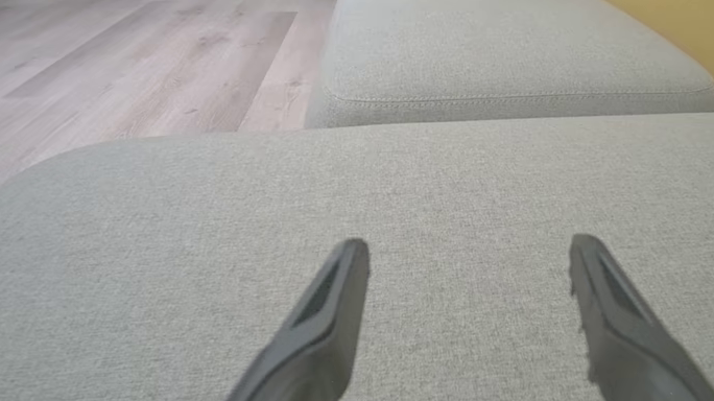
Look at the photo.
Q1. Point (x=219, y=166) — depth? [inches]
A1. Point (x=219, y=166) sits about 17in away.

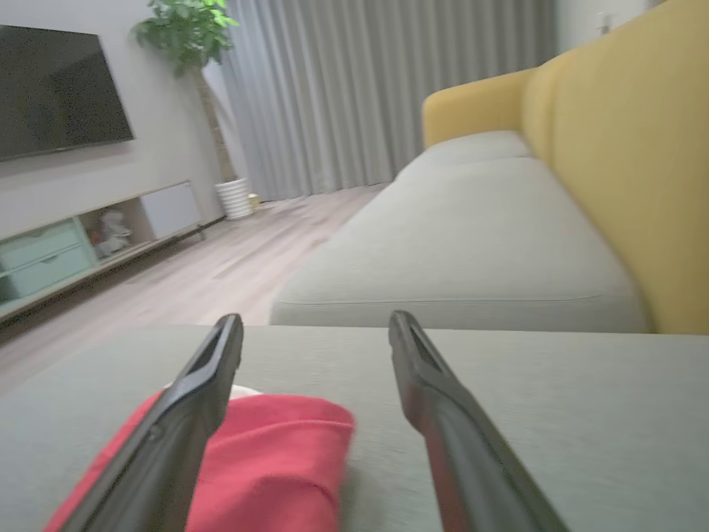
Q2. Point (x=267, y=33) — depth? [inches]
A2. Point (x=267, y=33) sits about 142in away.

